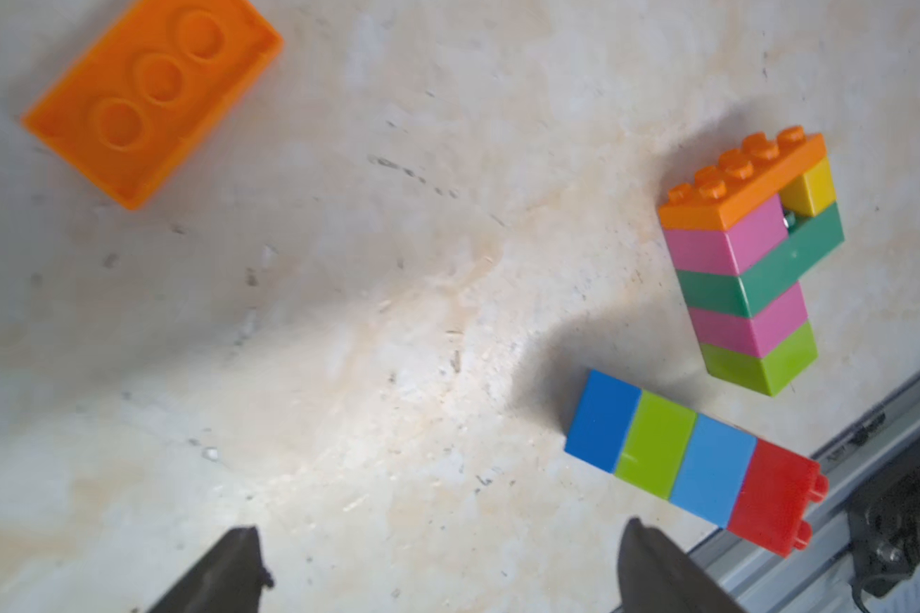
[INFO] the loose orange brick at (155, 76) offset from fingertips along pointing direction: 7.4 cm
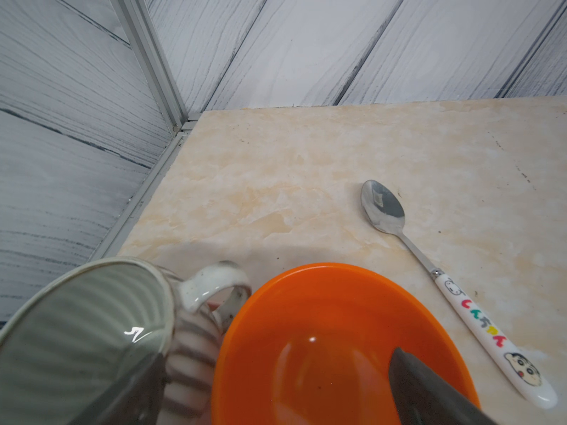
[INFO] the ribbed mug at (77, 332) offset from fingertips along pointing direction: 2.6 cm
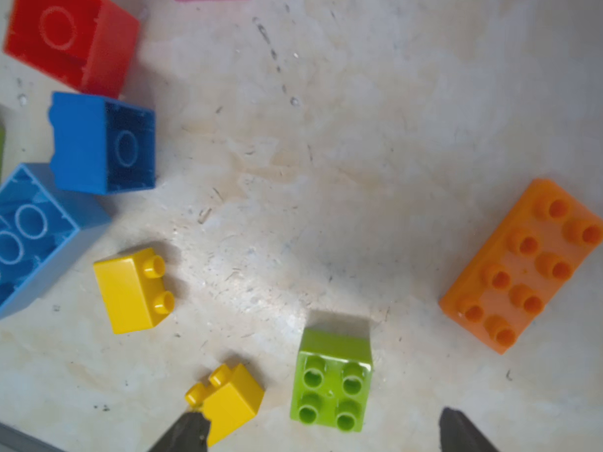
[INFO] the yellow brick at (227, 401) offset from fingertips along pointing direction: 3.8 cm
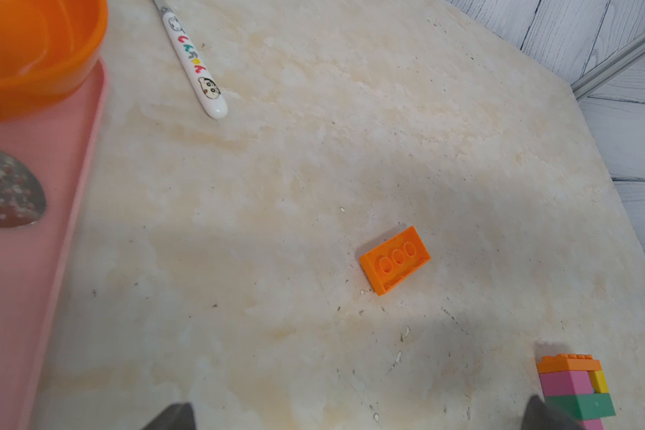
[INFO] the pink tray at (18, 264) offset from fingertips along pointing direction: 7.0 cm
